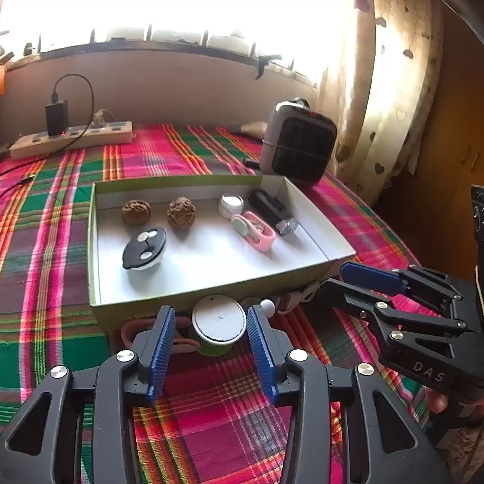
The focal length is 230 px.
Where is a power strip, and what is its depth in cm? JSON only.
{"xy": [116, 133], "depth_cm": 34.9}
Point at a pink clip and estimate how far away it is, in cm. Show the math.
Location: (258, 234)
Endpoints: (238, 214), (271, 246)
Size in pixels = sqrt((271 - 238)^2 + (246 - 214)^2) = 46 px
Physical size: about 4.7 cm
Depth = focal length * physical size / size in pixels = 230 * 4.7 / 46 = 23.5 cm
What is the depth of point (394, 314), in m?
0.095
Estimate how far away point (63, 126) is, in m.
0.315
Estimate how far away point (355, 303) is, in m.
0.121
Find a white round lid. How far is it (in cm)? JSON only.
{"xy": [217, 316], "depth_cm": 13.6}
